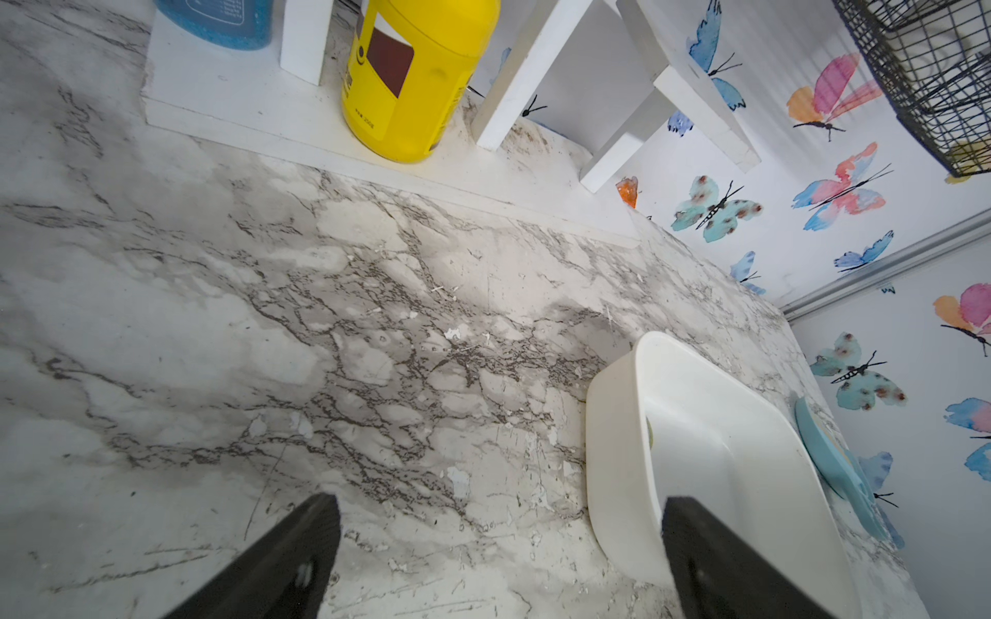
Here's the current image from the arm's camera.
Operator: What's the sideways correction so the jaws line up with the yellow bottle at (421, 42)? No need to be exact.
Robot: Roughly 44mm to the left for the yellow bottle.
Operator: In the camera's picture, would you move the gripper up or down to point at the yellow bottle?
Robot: That's a move up.
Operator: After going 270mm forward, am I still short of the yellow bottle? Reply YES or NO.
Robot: NO
